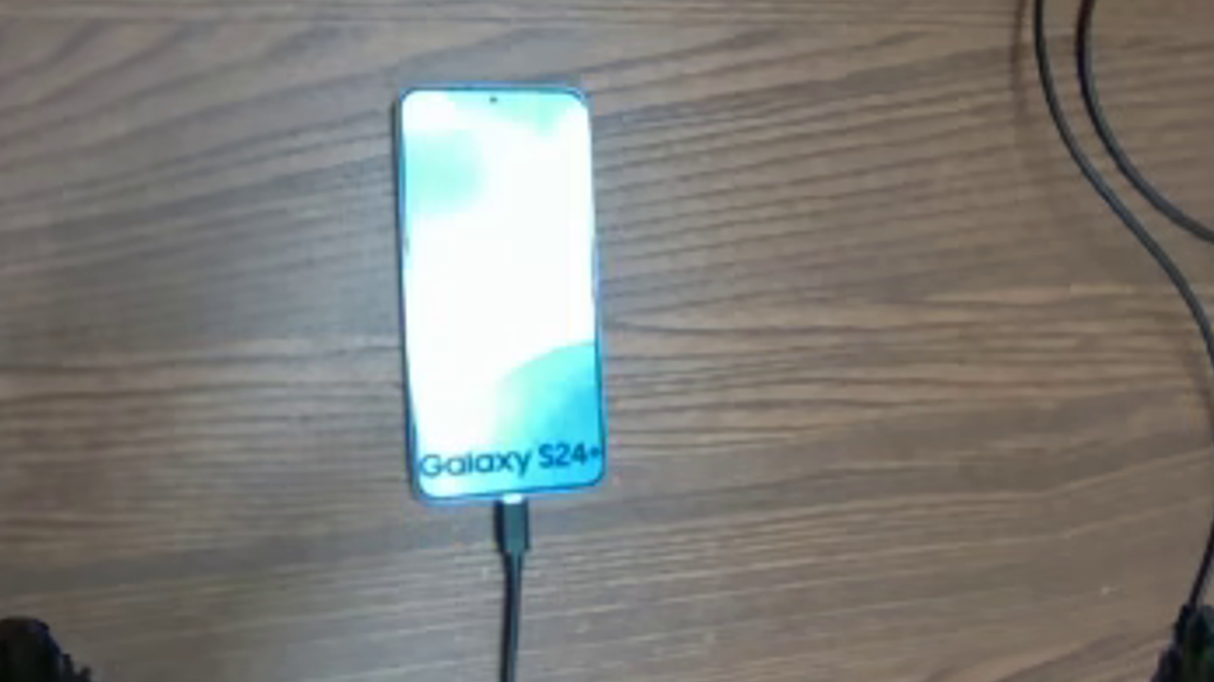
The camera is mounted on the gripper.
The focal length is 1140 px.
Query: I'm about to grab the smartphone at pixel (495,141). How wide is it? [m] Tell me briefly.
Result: The width across the smartphone at pixel (495,141) works out to 0.075 m.
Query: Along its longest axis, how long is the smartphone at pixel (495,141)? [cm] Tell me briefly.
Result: Lengthwise, the smartphone at pixel (495,141) comes in at around 15.8 cm.
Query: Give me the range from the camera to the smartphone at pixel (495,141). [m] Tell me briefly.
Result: Looking through the camera, the smartphone at pixel (495,141) is about 0.446 m away.
